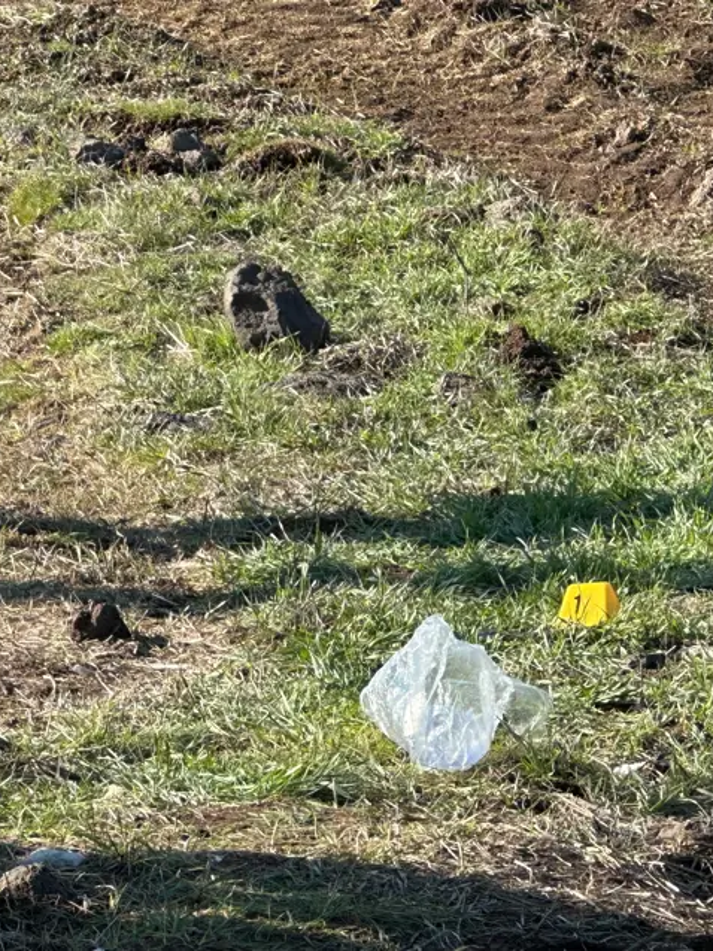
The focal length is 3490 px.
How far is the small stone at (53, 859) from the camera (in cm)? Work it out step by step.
Edges: (24, 856), (83, 863)
Actual size across the line of sight ≈ 11.9 cm
Size in the image = sqrt((83 - 24)^2 + (863 - 856)^2) = 59 px
Distance = focal length * actual size / size in the image = 3490 * 11.9 / 59 = 703.9 cm
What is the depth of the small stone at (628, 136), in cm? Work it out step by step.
Edges: (611, 137), (651, 131)
Actual size across the line of sight ≈ 19.4 cm
Size in the image = sqrt((651 - 611)^2 + (137 - 131)^2) = 40 px
Distance = focal length * actual size / size in the image = 3490 * 19.4 / 40 = 1692.7 cm
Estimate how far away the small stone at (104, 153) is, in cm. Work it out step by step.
Edges: (77, 149), (126, 158)
Actual size across the line of sight ≈ 24.4 cm
Size in the image = sqrt((126 - 77)^2 + (158 - 149)^2) = 50 px
Distance = focal length * actual size / size in the image = 3490 * 24.4 / 50 = 1703.1 cm
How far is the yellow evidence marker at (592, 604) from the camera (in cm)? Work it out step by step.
Edges: (559, 607), (619, 607)
Actual size across the line of sight ≈ 16.1 cm
Size in the image = 619 - 559 = 60 px
Distance = focal length * actual size / size in the image = 3490 * 16.1 / 60 = 936.5 cm
